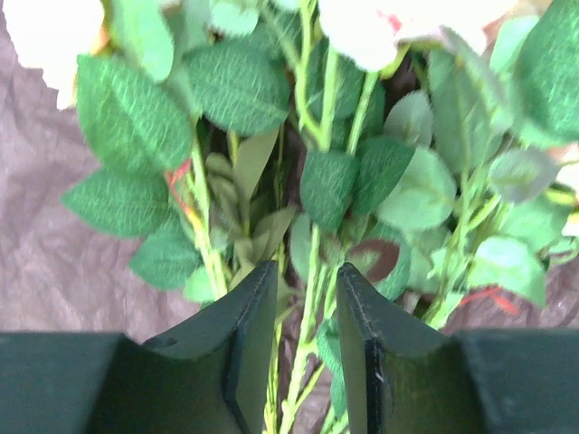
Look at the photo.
> Which is at less depth: the spot at pixel x=347, y=222 or the spot at pixel x=418, y=336? Tell me briefly.
Looks like the spot at pixel x=418, y=336.
> the depth at the spot at pixel x=386, y=313, in centimeters? Tell me briefly.
The spot at pixel x=386, y=313 sits about 9.0 cm away.
> how far is it the spot at pixel x=386, y=313 to the spot at pixel x=136, y=178
(in centimeters) Tell me briefly.
Estimated: 11.7 cm.
